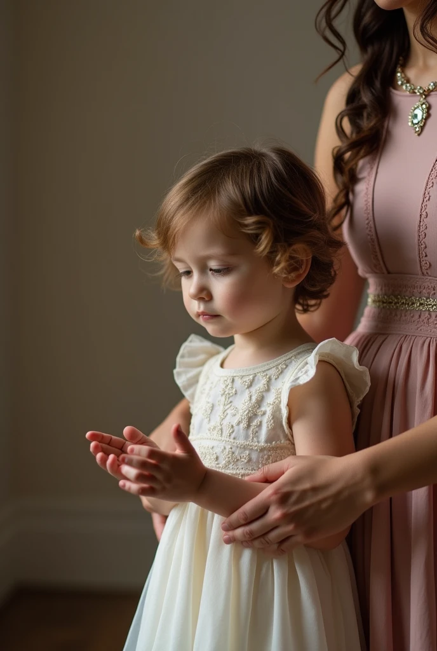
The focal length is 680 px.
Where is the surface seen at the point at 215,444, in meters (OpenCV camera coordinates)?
(0.00, 0.20, 1.12)

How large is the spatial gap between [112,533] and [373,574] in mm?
1360

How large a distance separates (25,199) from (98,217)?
0.78 ft

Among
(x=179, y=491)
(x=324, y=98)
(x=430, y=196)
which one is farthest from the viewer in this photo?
(x=324, y=98)

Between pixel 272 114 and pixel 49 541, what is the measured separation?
1566 mm

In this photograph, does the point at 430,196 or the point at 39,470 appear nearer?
the point at 430,196

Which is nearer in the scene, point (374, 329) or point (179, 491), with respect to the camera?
point (179, 491)

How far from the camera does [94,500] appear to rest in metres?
2.28

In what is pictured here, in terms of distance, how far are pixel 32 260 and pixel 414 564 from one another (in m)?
1.55

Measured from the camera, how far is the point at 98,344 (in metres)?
2.20

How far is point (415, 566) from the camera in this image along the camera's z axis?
3.47 feet

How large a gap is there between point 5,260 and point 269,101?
0.95 m

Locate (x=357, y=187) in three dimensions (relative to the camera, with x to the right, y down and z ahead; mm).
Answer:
(261, -259, 1266)

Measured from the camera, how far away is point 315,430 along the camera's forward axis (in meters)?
1.03

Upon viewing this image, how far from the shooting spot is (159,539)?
1.23 meters

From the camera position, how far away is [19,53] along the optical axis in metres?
2.06

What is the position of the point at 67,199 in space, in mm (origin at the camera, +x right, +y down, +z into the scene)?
(-476, -396, 2131)

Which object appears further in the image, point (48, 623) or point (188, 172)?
point (48, 623)

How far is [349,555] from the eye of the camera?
1.14m

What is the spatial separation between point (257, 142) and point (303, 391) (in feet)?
1.57

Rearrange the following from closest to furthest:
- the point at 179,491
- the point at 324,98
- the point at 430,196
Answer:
the point at 179,491, the point at 430,196, the point at 324,98

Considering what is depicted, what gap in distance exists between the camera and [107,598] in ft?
7.31

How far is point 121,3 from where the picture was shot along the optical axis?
2.02 m
